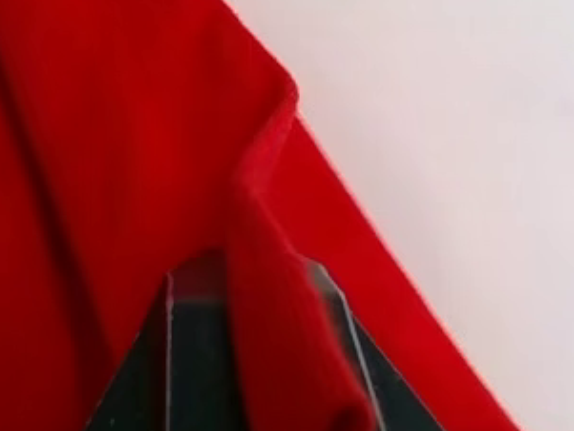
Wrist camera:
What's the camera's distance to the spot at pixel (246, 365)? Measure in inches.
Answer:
2.7 inches
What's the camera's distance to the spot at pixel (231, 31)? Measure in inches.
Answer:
4.5 inches
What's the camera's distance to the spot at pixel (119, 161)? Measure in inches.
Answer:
4.0 inches
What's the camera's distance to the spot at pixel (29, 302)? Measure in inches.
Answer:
3.9 inches
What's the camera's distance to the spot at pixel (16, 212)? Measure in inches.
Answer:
4.2 inches
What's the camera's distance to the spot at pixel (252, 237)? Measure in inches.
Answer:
3.1 inches
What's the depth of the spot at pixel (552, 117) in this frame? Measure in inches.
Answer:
6.3 inches
